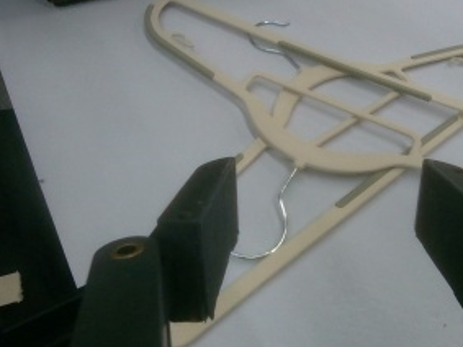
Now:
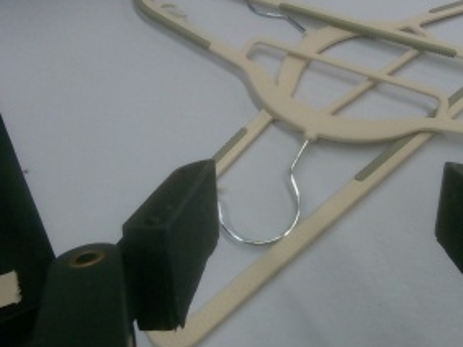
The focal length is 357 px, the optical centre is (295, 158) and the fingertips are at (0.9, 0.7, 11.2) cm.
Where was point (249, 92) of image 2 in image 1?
[247, 121]
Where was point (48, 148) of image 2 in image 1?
[63, 160]
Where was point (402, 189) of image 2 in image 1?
[376, 217]
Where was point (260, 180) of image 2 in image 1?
[253, 202]
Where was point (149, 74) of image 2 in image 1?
[158, 98]
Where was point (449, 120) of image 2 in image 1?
[420, 158]
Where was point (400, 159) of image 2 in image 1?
[375, 190]
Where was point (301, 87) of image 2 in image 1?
[293, 120]
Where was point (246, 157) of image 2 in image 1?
[241, 181]
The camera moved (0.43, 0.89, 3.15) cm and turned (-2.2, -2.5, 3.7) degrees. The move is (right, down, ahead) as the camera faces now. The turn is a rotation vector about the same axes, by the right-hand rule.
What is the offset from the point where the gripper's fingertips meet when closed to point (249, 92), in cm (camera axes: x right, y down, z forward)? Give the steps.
Same point in image 1: (247, 121)
Lens distortion: small
Corrected for the turn = (247, 121) rotated by (2.2, 2.5, -3.7) degrees = (260, 110)
Disparity in y = 110 - 92 = 18 px
Pixels from centre = 110 - 158 = -48 px
Depth = (focal length · move down - pixels from centre · move ahead) / disparity = (357 · 0.89 - (-48) · 3.15) / 18 = (317.73 - (-151.2)) / 18 = 468.93 / 18 = 26.1 cm
Right of the camera = (x - centre x) · depth / focal length = (249 - 295) · 26.1 / 357 = -3.4 cm
Down from the camera = (y - centre y) · depth / focal length = (92 - 158) · 26.1 / 357 = -4.8 cm
Offset = (right, down, depth) - fingertips = (-3.4, -4.8, 26.1) - (0.9, 0.7, 11.2) = (-4.3, -5.5, 14.9) cm
Would closing now pinch that exact spot? no
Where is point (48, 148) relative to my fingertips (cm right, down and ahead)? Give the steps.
Same point in image 1: (63, 160)
Lens distortion: small
Corrected for the turn = (63, 160) rotated by (2.2, 2.5, -3.7) degrees = (85, 161)
Disparity in x = 85 - 48 = 37 px
Pixels from centre = 85 - 295 = -210 px
Depth = (focal length · move right - pixels from centre · move ahead) / disparity = (357 · 0.43 - (-210) · 3.15) / 37 = (153.51 - (-661.5)) / 37 = 815.01 / 37 = 22.0 cm
Right of the camera ≈ -15.4 cm
Down from the camera ≈ -0.7 cm
Offset = (right, down, depth) - fingertips = (-15.4, -0.7, 22.0) - (0.9, 0.7, 11.2) = (-16.3, -1.4, 10.8) cm
Would closing now pinch that exact spot? no
